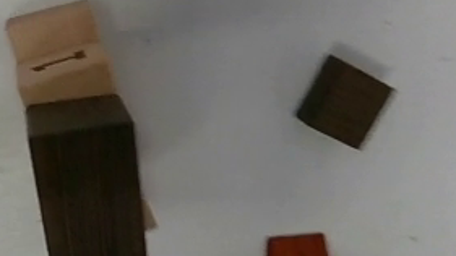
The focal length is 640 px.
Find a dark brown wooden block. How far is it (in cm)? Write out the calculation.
Pixel: (81, 138)
Edges: (41, 209), (139, 193)
Size in pixels = sqrt((139 - 41)^2 + (209 - 193)^2) = 99 px
Actual size: about 2.8 cm
Depth = focal length * actual size / size in pixels = 640 * 2.8 / 99 = 18.1 cm
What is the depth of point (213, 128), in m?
0.265
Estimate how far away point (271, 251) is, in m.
0.294
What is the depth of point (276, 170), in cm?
28.1
